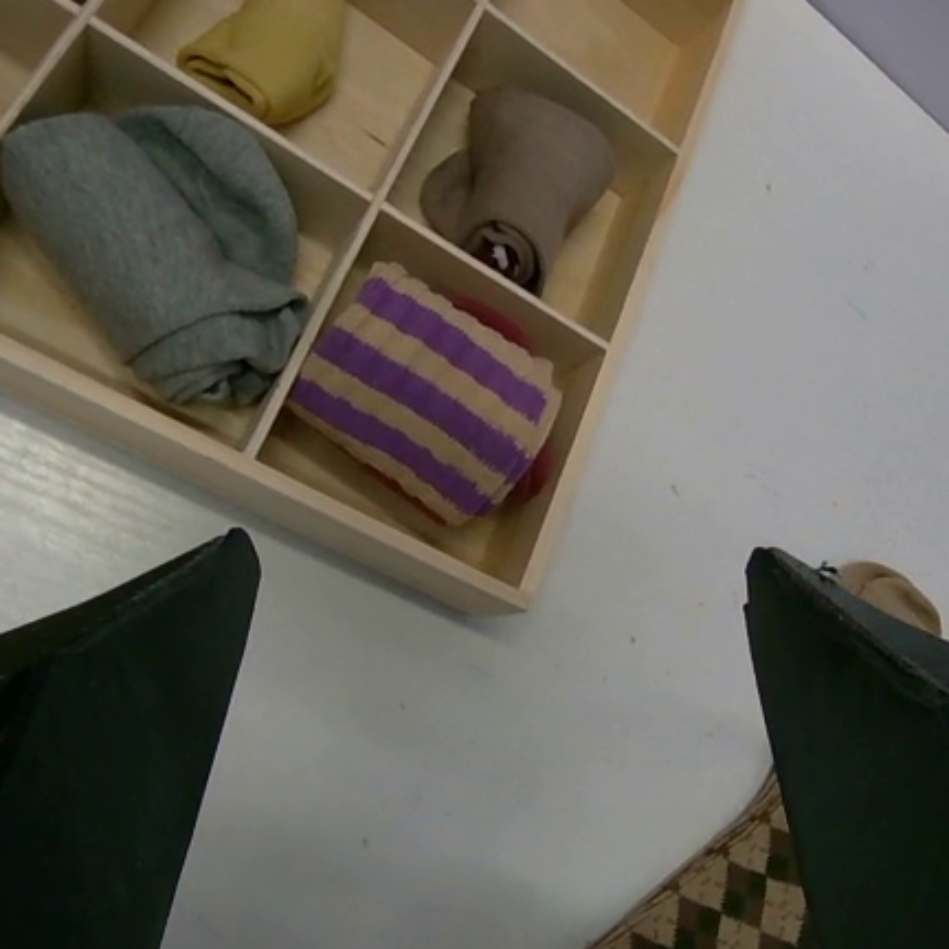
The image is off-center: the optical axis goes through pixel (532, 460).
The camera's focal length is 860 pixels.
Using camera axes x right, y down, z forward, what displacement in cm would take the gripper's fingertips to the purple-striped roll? [-3.5, -4.4, 14.6]
